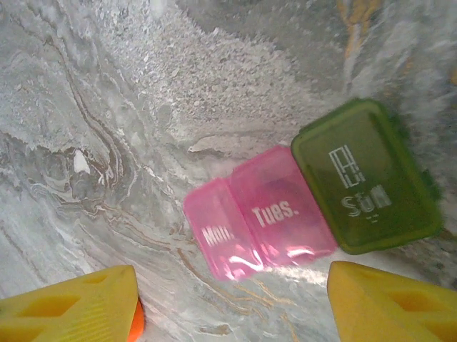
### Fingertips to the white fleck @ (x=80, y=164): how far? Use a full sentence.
The gap from the gripper tips to the white fleck @ (x=80, y=164) is around 165 mm.

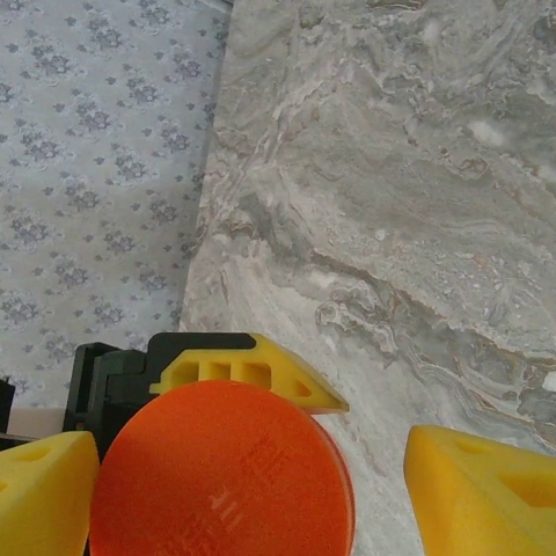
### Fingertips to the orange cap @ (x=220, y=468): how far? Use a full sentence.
The gap from the gripper tips to the orange cap @ (x=220, y=468) is around 11 mm.

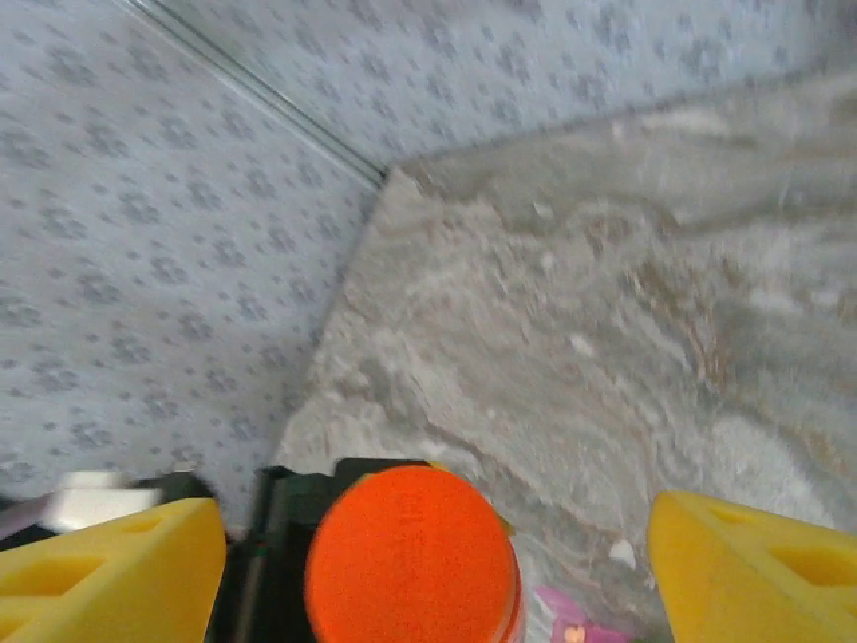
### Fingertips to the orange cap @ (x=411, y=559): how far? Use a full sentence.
The gap from the gripper tips to the orange cap @ (x=411, y=559) is around 38 mm.

